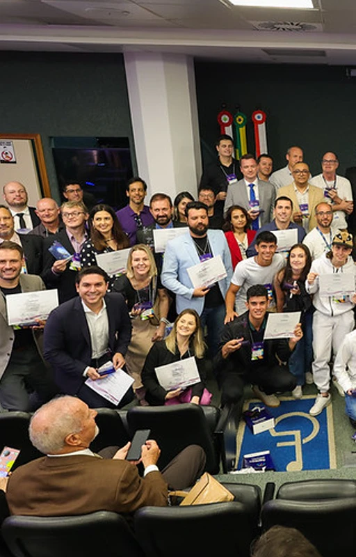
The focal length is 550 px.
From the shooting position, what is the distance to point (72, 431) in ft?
7.51

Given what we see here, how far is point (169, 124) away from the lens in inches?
256

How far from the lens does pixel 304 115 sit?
305 inches

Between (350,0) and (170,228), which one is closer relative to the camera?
(350,0)

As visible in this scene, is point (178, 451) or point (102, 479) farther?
point (178, 451)

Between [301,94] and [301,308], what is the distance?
14.6ft

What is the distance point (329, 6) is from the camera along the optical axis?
365 centimetres

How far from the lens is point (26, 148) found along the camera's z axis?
23.5 feet

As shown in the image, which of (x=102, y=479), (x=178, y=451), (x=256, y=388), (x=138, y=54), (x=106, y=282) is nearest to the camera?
(x=102, y=479)

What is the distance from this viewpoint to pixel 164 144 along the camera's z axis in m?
6.57

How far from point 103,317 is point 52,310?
36 cm

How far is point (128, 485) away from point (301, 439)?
2.06 m

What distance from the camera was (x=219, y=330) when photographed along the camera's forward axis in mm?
4637

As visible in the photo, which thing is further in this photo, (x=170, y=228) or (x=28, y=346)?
(x=170, y=228)

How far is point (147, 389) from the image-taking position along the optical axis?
3.91 metres

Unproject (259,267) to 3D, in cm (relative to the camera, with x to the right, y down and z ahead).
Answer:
(64, -9, 434)

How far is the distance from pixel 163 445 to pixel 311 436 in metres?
1.36

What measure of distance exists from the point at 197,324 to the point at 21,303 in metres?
1.23

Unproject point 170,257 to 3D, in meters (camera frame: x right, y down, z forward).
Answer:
(-0.06, -0.17, 4.42)

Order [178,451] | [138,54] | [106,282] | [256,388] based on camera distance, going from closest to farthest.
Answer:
[178,451], [106,282], [256,388], [138,54]

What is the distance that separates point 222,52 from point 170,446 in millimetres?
4651

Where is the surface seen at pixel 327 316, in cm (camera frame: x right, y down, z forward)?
(115, 29, 422)

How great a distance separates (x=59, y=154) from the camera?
7.23 meters
